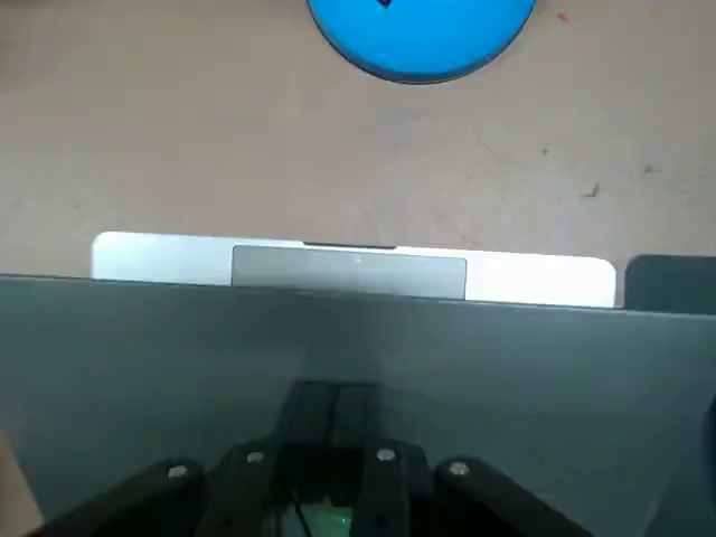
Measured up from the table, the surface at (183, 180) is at 0 millimetres.
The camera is 256 millimetres above the table.
